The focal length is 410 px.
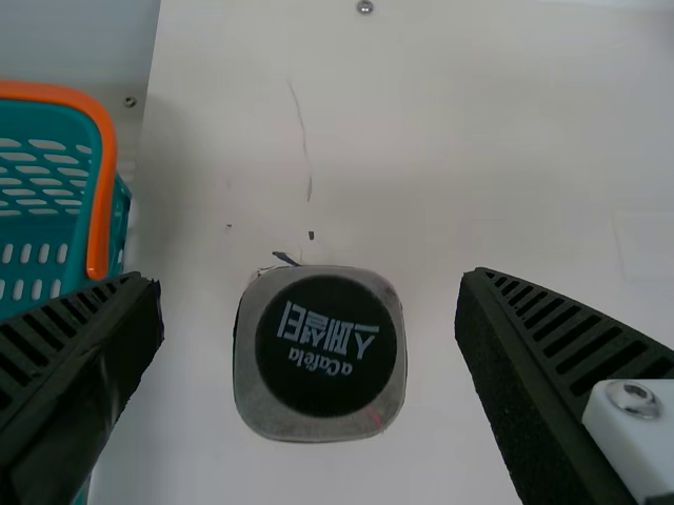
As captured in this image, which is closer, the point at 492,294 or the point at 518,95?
the point at 492,294

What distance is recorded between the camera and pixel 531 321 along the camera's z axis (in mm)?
90

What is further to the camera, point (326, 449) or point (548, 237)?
point (548, 237)

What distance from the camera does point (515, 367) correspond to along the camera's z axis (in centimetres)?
7.9

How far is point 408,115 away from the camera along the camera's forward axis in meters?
0.323

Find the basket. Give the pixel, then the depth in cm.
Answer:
(42, 124), 27.7 cm

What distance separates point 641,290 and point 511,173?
0.419 ft

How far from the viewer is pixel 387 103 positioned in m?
0.324

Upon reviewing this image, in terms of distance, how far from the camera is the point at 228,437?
0.831 feet

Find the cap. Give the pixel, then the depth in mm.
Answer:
[328,345], 110 mm

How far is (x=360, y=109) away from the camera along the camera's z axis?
1.052 ft

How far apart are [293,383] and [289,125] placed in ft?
0.797

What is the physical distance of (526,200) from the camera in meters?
0.311

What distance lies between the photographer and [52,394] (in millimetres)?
70

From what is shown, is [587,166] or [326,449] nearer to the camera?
[326,449]

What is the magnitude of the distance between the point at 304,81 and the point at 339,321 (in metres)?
0.261

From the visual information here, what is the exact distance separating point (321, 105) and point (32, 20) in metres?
0.297

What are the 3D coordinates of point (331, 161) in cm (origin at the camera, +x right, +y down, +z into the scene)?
(-0.4, -6.3, 30.7)

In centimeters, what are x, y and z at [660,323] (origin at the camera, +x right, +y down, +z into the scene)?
(23.4, 5.6, 29.4)
